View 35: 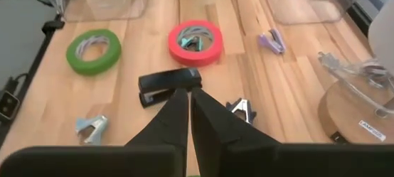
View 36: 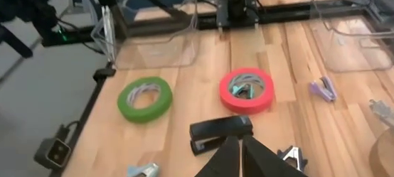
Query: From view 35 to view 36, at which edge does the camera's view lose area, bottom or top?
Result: Bottom
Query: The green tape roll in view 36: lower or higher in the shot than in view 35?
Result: Lower
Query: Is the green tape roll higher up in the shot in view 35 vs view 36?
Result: Yes
